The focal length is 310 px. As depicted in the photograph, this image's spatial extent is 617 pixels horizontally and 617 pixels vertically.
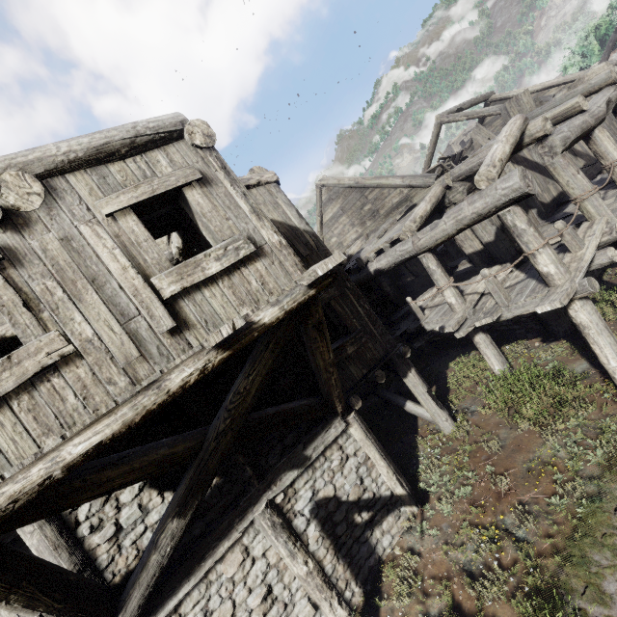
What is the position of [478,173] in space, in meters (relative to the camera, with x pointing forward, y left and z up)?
(6.32, -3.48, 2.77)

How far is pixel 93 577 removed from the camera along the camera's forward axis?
4.47 meters

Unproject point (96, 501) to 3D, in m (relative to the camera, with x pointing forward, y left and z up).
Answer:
(4.76, 3.27, -2.98)

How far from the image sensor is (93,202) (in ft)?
12.1

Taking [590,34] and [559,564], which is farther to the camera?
[590,34]

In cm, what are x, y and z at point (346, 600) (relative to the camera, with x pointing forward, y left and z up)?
(585, -72, -553)

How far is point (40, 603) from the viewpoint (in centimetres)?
339

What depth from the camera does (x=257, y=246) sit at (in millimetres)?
4391

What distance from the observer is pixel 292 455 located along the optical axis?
19.6 feet

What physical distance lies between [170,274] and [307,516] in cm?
516

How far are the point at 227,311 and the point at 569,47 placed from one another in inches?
2163

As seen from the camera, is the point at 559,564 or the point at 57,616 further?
the point at 559,564

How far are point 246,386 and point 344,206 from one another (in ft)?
33.4

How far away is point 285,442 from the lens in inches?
239

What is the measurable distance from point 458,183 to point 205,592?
10853 mm

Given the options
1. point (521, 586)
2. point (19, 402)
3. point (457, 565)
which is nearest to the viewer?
point (19, 402)

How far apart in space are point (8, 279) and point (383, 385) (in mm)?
12535

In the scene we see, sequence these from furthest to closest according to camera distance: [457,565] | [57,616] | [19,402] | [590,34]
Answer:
[590,34] > [457,565] > [57,616] > [19,402]

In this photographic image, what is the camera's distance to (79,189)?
3.68 m

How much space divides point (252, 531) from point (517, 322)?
919cm

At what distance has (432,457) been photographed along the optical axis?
786cm

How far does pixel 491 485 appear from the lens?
20.5 ft
